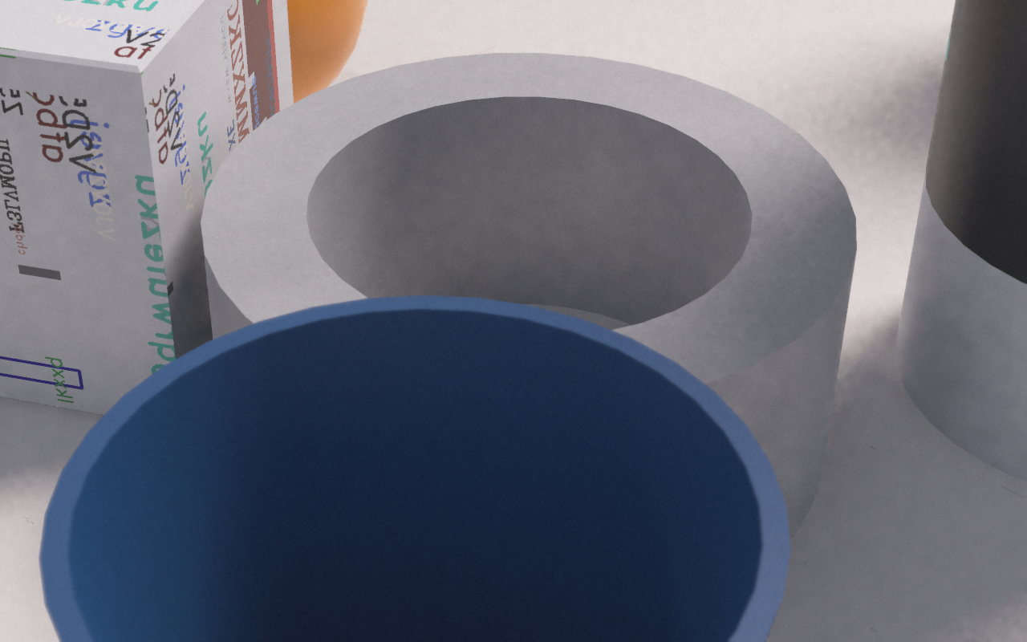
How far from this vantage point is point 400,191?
33.8 centimetres

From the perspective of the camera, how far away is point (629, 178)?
0.34 meters

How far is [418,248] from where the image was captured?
348 millimetres

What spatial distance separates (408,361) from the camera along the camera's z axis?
23.1 cm

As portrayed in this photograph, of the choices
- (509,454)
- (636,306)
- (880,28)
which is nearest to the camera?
(509,454)

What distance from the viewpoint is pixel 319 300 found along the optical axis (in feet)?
0.92

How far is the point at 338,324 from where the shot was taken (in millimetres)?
227

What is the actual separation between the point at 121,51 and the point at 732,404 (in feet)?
0.37

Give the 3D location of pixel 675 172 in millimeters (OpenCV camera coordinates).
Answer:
(30, -28, 332)

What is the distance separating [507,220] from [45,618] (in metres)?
0.12

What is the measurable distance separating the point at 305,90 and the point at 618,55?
9.0 centimetres

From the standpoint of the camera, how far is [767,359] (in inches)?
10.70

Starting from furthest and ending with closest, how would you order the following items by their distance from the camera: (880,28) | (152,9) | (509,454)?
(880,28), (152,9), (509,454)

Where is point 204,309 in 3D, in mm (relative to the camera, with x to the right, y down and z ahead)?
(-57, -2, 330)

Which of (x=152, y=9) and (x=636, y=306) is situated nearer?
(x=152, y=9)

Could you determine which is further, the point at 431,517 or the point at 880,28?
the point at 880,28

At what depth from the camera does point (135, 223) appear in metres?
0.30

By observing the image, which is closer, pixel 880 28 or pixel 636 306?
pixel 636 306

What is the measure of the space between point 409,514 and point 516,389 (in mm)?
25

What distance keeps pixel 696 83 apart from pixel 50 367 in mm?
132

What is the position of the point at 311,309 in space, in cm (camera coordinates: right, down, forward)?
(-2.6, -0.1, 22.8)

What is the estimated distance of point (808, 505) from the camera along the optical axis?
31.3 centimetres
